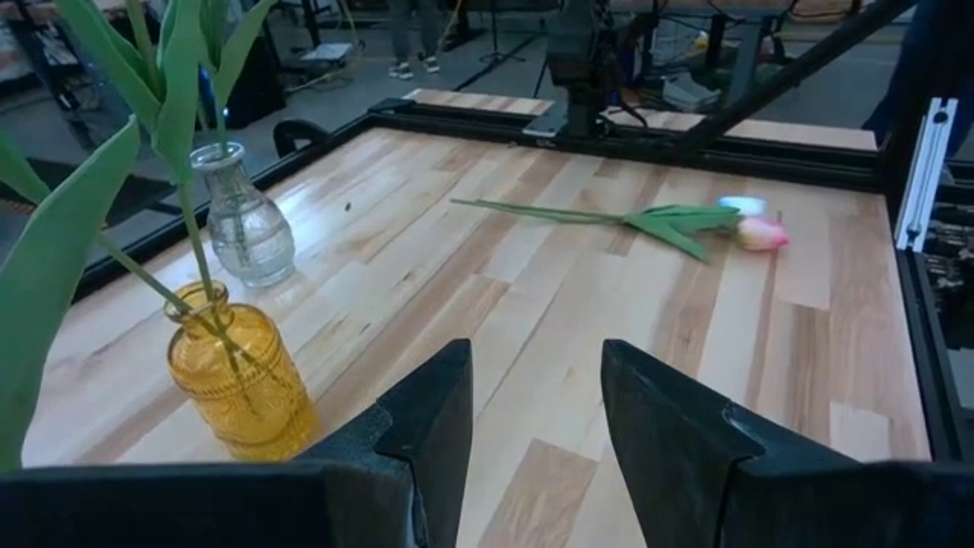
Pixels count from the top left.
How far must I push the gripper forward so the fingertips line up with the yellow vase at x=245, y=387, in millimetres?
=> 160 mm
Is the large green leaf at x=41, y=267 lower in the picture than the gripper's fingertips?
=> No
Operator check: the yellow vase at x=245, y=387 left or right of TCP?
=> Left
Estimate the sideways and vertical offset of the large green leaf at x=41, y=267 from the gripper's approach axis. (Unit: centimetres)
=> 11.2 cm left, then 2.0 cm up
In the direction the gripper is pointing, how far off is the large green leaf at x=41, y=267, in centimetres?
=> 0.8 cm
